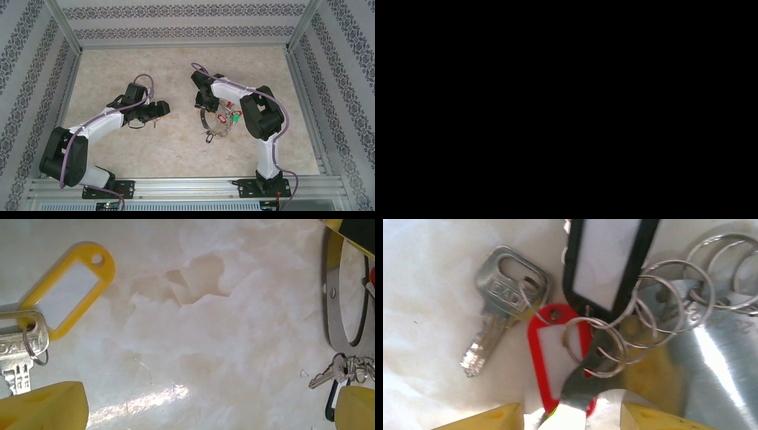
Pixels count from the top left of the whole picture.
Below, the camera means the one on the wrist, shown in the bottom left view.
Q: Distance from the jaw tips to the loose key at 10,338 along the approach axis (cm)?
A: Around 3.6cm to go.
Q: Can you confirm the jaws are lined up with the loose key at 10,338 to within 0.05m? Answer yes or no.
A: No
